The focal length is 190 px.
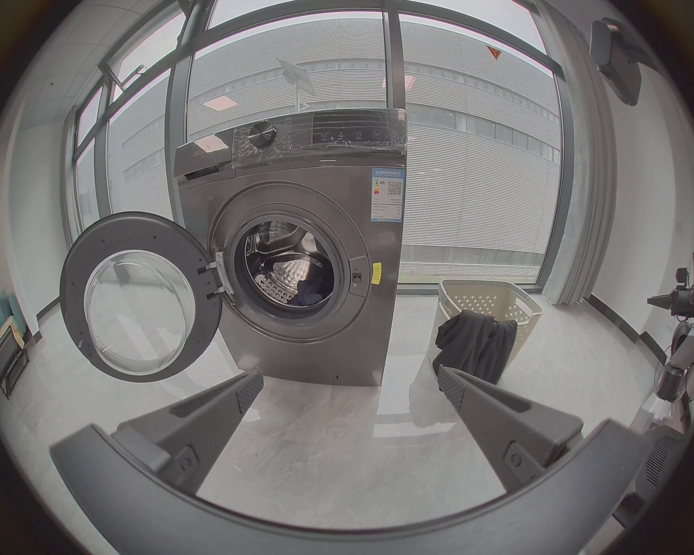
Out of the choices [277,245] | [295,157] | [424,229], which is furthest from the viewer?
[424,229]

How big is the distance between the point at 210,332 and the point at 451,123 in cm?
156.0

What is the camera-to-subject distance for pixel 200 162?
0.336 meters

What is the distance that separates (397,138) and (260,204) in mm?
327

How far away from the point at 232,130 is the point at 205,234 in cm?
27.7

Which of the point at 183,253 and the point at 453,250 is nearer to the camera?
the point at 183,253

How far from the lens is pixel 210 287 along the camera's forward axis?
43.8cm

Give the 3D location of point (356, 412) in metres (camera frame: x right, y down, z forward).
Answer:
(0.035, 0.464, 0.559)

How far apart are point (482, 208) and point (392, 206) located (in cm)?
112.4

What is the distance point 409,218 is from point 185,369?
147.9cm

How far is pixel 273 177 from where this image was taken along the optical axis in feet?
1.173

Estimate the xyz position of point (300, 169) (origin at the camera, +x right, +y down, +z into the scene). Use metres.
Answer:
(-0.095, -0.222, 0.347)

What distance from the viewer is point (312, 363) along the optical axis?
0.596m

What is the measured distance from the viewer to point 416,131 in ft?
2.941

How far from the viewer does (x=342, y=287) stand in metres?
0.466

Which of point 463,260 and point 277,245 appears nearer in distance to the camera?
point 277,245

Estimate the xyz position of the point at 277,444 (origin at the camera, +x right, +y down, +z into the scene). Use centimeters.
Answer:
(-21.6, 52.3, 44.1)

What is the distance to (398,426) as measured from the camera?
50.2 centimetres

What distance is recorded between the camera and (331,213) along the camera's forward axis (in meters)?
0.392

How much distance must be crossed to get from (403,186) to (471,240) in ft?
3.683

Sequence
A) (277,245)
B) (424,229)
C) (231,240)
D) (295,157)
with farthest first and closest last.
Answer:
1. (424,229)
2. (277,245)
3. (231,240)
4. (295,157)

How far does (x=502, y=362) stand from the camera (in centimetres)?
48.9
